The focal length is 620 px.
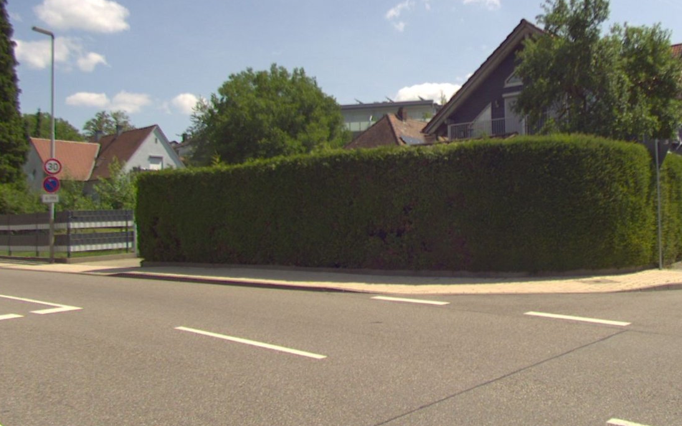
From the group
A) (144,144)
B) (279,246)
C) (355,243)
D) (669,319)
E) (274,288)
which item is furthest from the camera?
(144,144)

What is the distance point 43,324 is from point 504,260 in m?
8.31

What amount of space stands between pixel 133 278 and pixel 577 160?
11.2m

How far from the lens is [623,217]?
13429mm

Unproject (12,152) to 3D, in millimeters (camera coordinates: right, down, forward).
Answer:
(-18677, -3354, 38197)

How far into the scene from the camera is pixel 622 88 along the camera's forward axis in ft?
55.4

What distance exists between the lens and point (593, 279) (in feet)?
41.7

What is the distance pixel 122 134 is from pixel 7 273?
39.6m

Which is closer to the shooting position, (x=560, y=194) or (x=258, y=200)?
(x=560, y=194)

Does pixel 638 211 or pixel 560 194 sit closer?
pixel 560 194

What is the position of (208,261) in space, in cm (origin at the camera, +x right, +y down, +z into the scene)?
(-348, 126, 1723)

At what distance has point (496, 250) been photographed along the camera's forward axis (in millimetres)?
12724

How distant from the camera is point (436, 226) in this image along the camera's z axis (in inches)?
511

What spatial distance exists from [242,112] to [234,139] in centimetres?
264

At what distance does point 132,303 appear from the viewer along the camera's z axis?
11380 mm

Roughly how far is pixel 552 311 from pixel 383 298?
3.08 metres

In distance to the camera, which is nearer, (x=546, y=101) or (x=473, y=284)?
(x=473, y=284)

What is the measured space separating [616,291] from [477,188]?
11.3ft

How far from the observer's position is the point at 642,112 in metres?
19.5

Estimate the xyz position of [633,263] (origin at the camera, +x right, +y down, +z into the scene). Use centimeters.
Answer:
(686, 117, 1386)

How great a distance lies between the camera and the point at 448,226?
12.9 meters

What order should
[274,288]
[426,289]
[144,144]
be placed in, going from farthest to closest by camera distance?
[144,144]
[274,288]
[426,289]

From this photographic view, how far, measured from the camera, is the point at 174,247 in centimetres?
1835
